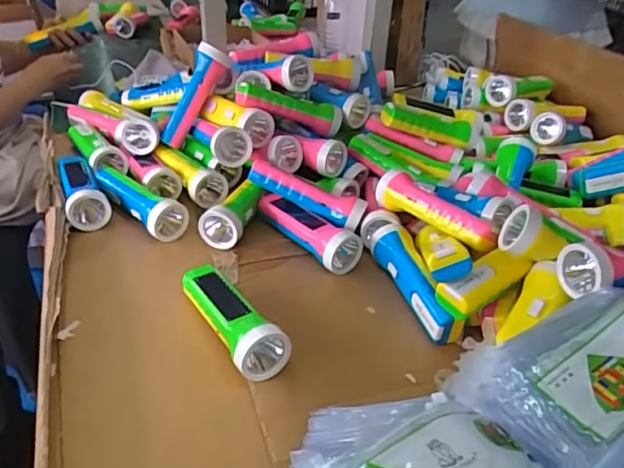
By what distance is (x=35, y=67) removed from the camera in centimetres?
113.1

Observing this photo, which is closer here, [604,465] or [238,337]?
[604,465]

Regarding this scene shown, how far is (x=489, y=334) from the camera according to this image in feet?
1.54

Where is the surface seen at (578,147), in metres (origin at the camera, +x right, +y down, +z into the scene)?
(0.439, -0.143, 0.860)

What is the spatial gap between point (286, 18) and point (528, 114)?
798 mm

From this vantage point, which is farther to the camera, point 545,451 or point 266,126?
point 266,126

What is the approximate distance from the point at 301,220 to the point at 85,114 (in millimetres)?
488

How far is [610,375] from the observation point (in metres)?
0.39

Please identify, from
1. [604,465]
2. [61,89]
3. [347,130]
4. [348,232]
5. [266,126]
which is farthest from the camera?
[61,89]

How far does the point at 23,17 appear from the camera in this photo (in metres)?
1.40

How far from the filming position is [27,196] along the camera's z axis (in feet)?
3.65

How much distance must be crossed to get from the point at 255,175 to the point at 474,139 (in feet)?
1.21

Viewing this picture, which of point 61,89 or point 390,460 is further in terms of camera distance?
point 61,89

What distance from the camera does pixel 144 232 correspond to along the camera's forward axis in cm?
68.1

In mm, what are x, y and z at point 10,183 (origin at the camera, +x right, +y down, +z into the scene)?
(-632, -106, 1089)

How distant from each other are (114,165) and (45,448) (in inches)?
19.06

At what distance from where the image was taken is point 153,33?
166.1 cm

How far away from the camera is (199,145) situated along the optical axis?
0.82 meters

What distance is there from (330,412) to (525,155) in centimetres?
47.3

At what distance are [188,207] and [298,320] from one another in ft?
0.76

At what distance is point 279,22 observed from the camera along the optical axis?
4.667 ft

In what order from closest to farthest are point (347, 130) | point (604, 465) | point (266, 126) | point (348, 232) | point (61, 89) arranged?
point (604, 465) → point (348, 232) → point (266, 126) → point (347, 130) → point (61, 89)

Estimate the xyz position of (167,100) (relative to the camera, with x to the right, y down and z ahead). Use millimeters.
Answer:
(-268, -248, 966)
